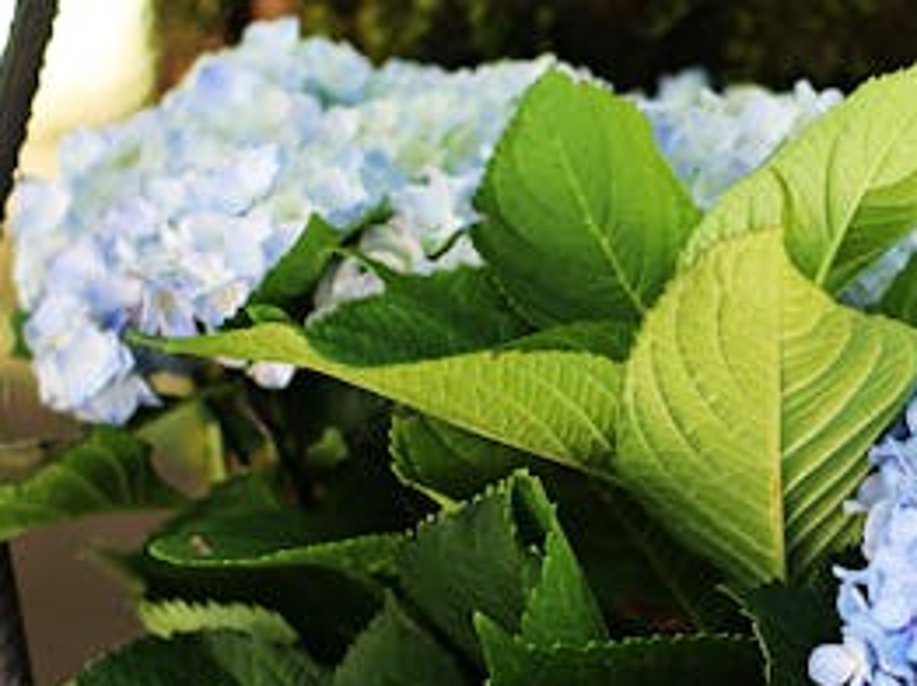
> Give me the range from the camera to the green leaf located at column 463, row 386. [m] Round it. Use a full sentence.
In this image, the depth of the green leaf located at column 463, row 386 is roughly 1.02 meters.
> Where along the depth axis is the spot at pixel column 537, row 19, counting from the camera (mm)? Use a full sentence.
The spot at pixel column 537, row 19 is at a depth of 1384 millimeters.
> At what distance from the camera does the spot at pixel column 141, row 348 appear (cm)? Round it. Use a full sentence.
The spot at pixel column 141, row 348 has a depth from the camera of 116 centimeters.
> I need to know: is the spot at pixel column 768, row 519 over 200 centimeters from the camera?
No
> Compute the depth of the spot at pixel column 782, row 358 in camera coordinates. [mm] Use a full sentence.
From the viewpoint of this photo, the spot at pixel column 782, row 358 is 1008 millimeters away.
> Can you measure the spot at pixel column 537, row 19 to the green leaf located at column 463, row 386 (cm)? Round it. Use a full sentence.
The direct distance between the spot at pixel column 537, row 19 and the green leaf located at column 463, row 386 works out to 40 centimeters.
